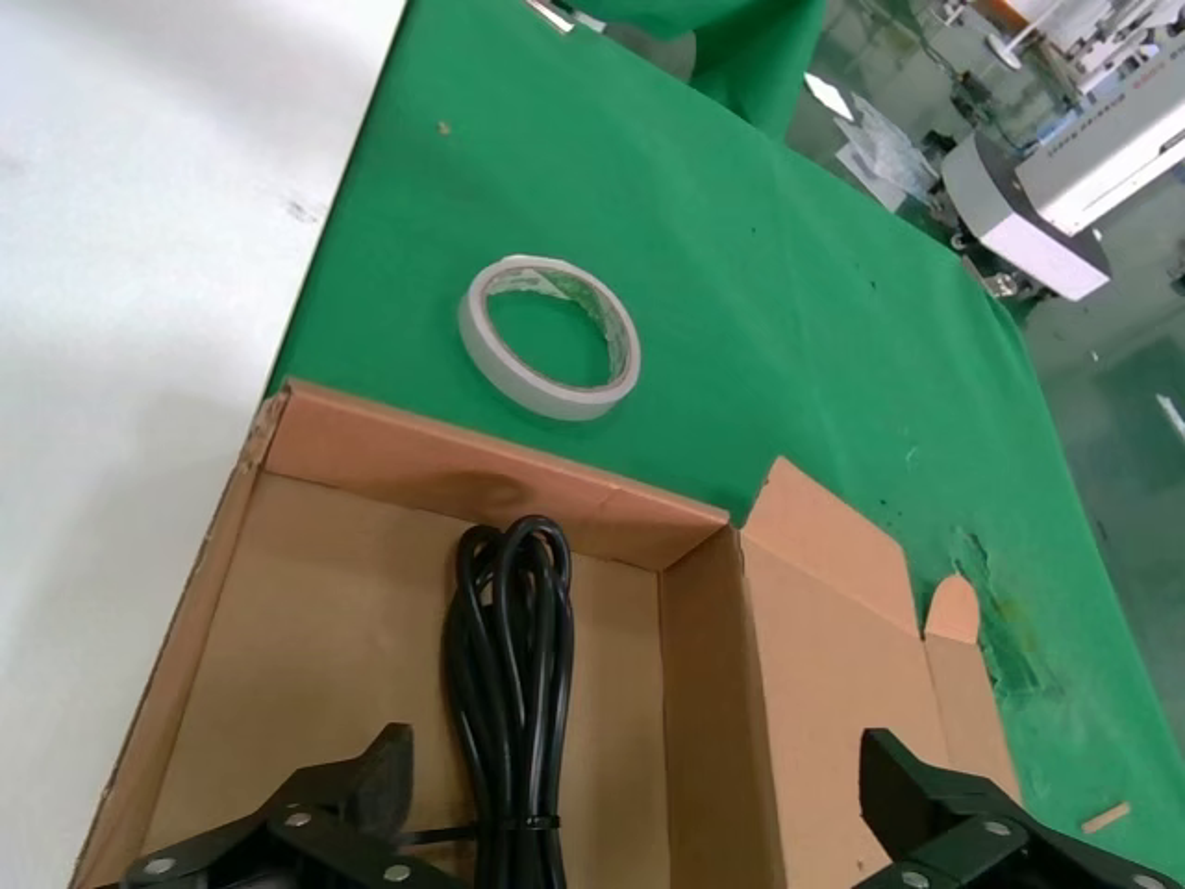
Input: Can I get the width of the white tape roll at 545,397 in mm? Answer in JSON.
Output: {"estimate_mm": 90}
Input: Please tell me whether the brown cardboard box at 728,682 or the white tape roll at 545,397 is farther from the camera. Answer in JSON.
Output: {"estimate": "white tape roll"}
